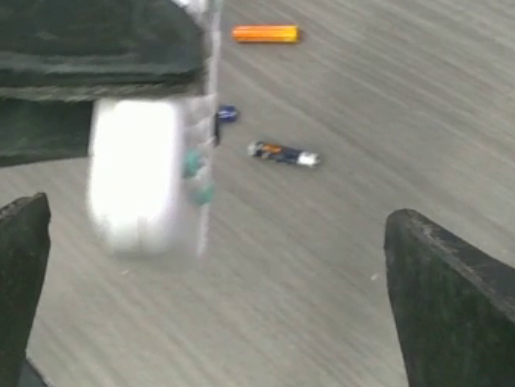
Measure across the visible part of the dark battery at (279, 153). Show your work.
Actual size ≈ 4.4 cm
Endpoints: (248, 147), (320, 162)
Size in pixels = √((320 − 248)² + (162 − 147)²) = 74 px
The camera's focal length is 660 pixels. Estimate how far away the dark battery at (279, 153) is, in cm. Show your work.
Distance from the camera = focal length × actual size ÷ size in pixels = 660 × 4.4 ÷ 74 = 39.2 cm
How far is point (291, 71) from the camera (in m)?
0.41
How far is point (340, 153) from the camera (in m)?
0.39
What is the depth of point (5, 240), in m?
0.12
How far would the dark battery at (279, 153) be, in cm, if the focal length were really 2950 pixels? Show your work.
Distance from the camera = focal length × actual size ÷ size in pixels = 2950 × 4.4 ÷ 74 = 175.4 cm
